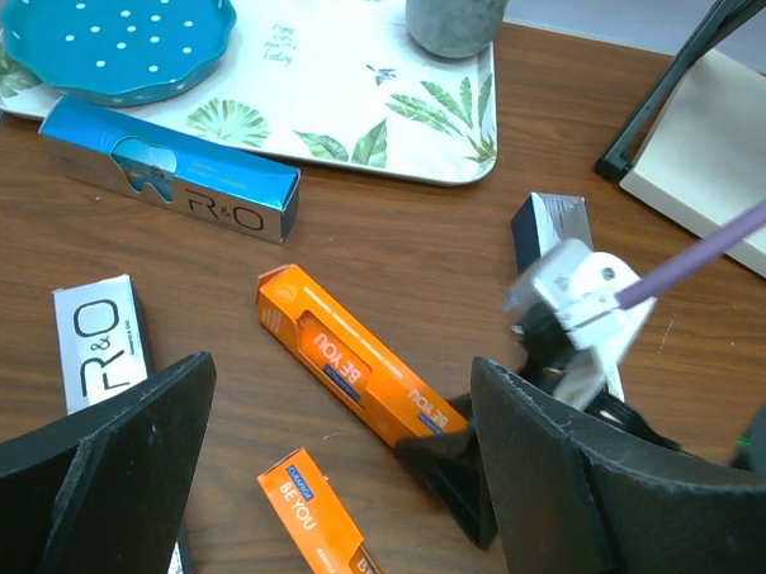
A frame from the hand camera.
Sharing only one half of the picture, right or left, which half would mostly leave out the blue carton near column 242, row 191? right
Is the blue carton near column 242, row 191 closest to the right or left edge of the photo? left
